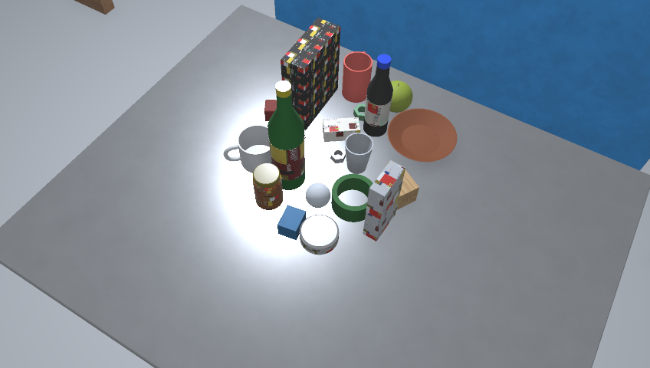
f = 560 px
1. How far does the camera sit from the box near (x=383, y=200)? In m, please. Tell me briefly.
Maybe 1.09 m.
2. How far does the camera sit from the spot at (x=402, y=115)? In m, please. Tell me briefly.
Maybe 1.41 m.
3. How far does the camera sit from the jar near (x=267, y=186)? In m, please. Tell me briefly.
Maybe 1.19 m.
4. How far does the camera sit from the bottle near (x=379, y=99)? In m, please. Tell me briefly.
Maybe 1.29 m.
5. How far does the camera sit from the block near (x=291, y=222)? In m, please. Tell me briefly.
Maybe 1.21 m.
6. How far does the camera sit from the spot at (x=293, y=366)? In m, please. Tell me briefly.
Maybe 1.07 m.
